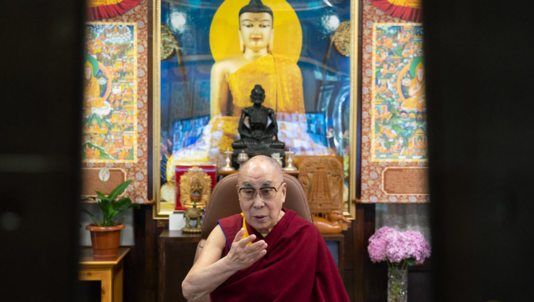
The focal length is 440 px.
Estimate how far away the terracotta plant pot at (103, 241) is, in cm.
372.3
